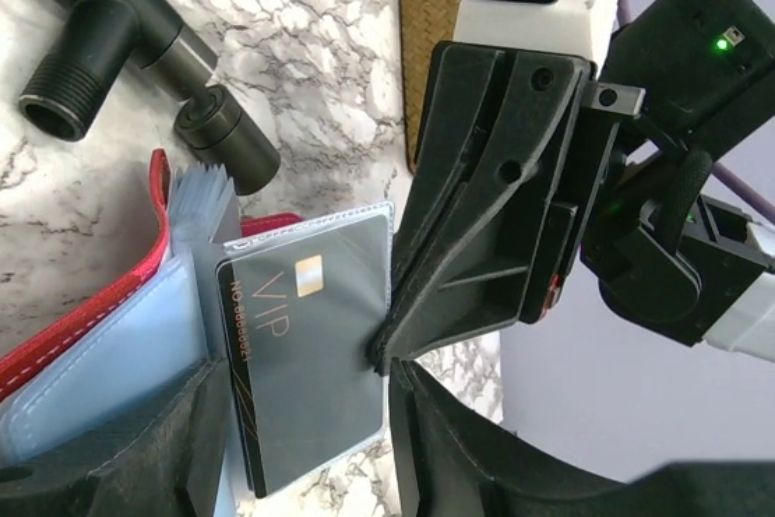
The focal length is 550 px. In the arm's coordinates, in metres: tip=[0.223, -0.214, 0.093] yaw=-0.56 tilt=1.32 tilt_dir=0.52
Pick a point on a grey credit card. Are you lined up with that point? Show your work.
Grey credit card: at (305, 299)
Going straight down, the gripper lands at: (276, 372)
Gap right in the picture ≈ -0.001 m
Gap up in the picture ≈ 0.020 m
Picture right, in the arm's axes = (cos(yaw), sin(yaw)) = (cos(-0.56), sin(-0.56)) = (0.847, -0.531)
Picture up, in the arm's axes = (-sin(yaw), cos(yaw)) = (0.531, 0.847)
Move = gap right × picture right + gap up × picture up = -0.001 × (0.847, -0.531) + 0.020 × (0.531, 0.847) = (0.010, 0.017) m
Target = tip + move = (0.223, -0.214) + (0.010, 0.017) = (0.233, -0.197) m
Length of the move = √(0.010² + 0.017²) = 0.01972 m
Lined up (within 0.02 m)? 0.01972 < 0.02, so yes
